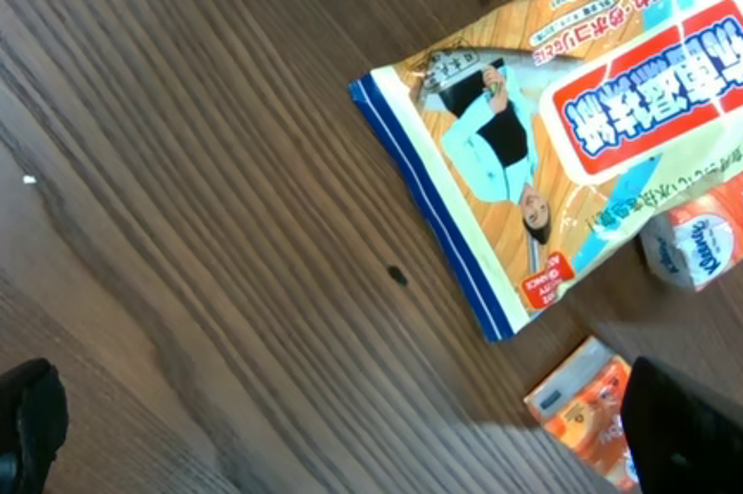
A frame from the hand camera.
Q1. When packing items in order from the camera's right side to its left side, would the gripper be packed after the orange packet at (576, 398)?
A1. yes

Q2. Suppose a check flags an error unless the orange packet at (576, 398) sits left of the gripper from the camera's view. Would the check pass?
A2. no

Q3. Is the left half of the image free of the part of the snack bag at (692, 66)?
A3. yes

